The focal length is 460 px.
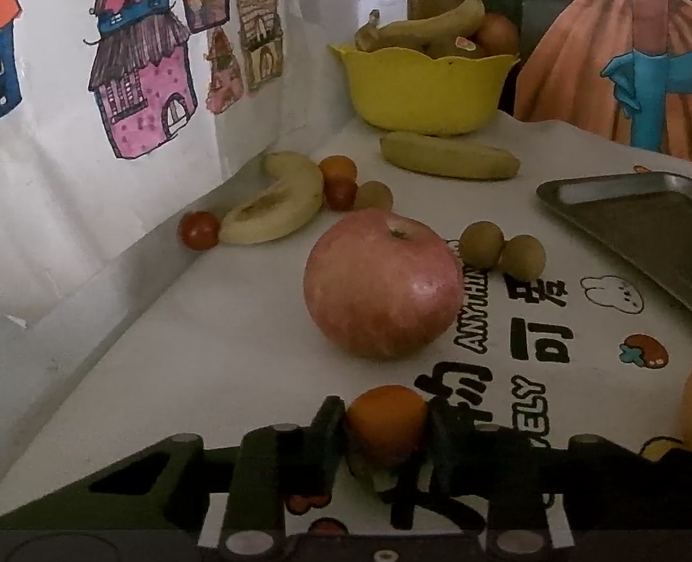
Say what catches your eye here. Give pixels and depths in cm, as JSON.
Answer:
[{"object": "small orange fruit", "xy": [386, 420], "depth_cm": 12.8}, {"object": "white printed cloth", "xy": [233, 367], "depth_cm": 19.6}, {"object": "whole banana", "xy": [449, 157], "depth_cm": 37.2}, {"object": "house drawings", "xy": [134, 58], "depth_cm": 19.8}, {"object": "yellow bowl", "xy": [421, 89], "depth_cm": 42.3}]

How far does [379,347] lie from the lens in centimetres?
18.0

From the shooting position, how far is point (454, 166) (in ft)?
1.23

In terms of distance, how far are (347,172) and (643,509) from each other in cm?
31.7

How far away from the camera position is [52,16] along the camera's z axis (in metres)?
0.14

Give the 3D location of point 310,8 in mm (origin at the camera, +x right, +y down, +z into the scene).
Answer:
(-40, -270, 401)

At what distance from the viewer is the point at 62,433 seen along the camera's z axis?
160mm

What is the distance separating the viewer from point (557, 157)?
17.47 inches

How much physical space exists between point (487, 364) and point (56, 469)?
0.19 m

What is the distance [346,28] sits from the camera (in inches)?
20.12

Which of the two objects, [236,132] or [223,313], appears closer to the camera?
[223,313]

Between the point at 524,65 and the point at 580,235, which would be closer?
the point at 580,235

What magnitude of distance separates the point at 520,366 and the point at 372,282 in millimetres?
78

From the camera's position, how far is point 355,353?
7.95 inches

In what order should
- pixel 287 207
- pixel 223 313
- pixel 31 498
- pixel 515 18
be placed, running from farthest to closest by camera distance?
pixel 515 18
pixel 287 207
pixel 223 313
pixel 31 498

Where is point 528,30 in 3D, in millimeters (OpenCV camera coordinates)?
(313, -450, 685)

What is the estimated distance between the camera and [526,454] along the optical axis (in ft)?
0.28

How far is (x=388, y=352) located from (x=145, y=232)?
0.13 meters
